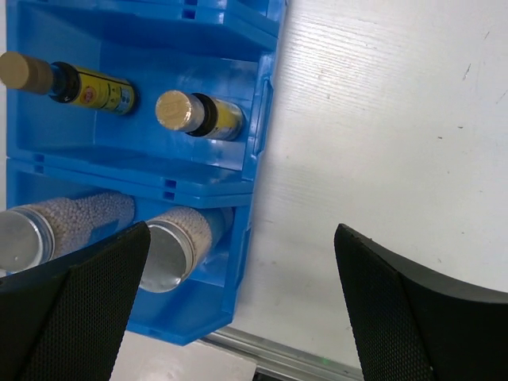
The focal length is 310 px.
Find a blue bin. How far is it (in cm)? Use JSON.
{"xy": [212, 48], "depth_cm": 31.3}
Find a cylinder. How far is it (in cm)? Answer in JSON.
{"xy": [184, 232], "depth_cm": 25.0}
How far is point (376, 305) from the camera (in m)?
0.098
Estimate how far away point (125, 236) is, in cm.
12.3
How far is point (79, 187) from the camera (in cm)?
38.5
